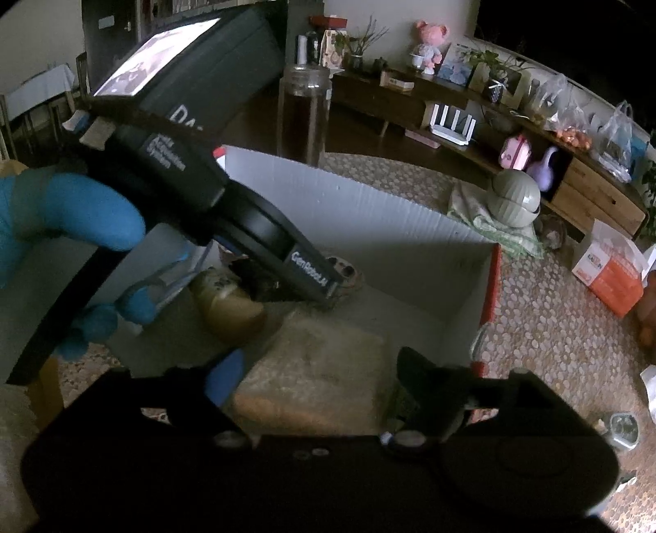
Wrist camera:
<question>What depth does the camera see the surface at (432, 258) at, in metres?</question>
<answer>0.251 metres.</answer>
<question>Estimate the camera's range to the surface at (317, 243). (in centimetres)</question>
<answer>30.9 centimetres.</answer>
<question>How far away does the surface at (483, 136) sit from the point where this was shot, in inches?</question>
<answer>60.2 inches.</answer>
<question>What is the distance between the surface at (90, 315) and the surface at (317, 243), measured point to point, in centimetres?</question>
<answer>23.3 centimetres.</answer>
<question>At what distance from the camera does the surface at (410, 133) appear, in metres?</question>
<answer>1.773 metres.</answer>
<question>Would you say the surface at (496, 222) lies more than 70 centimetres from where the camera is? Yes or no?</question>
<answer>No.</answer>
